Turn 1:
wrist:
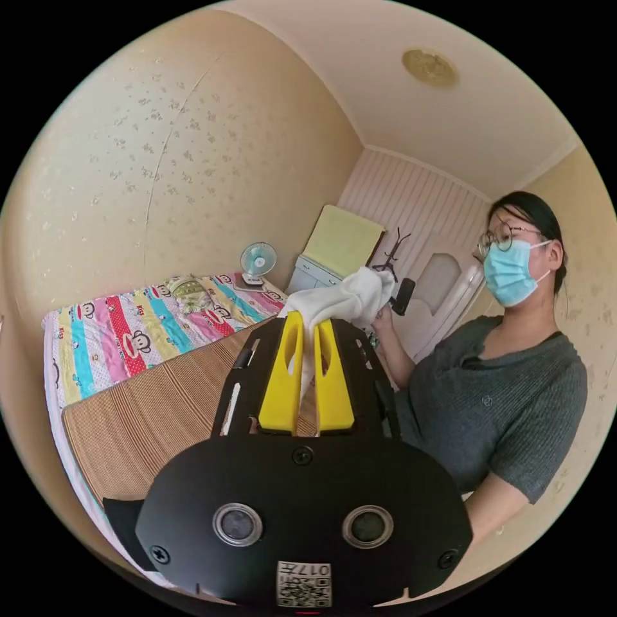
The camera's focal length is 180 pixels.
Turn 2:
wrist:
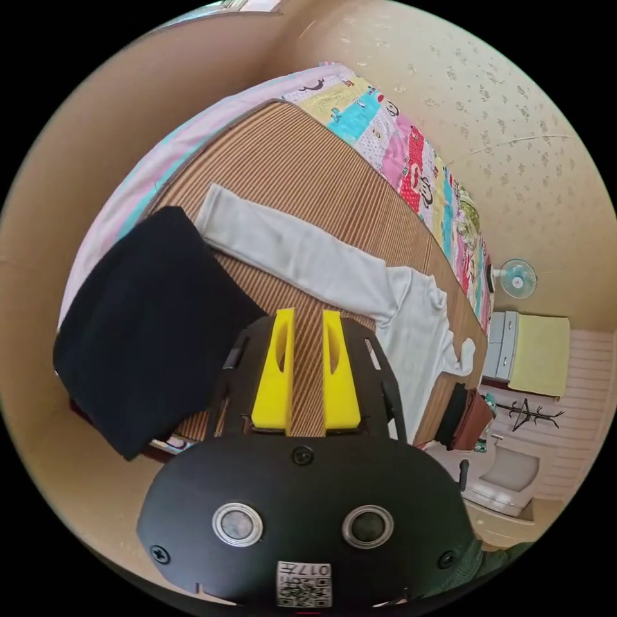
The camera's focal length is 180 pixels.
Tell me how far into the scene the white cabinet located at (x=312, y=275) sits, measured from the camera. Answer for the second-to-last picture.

2.32 m

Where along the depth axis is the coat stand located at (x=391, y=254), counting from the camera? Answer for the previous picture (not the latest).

2.12 m

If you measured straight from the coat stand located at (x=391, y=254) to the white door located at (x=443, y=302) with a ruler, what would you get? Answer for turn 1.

0.95 m

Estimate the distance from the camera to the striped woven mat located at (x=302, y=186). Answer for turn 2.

0.28 m

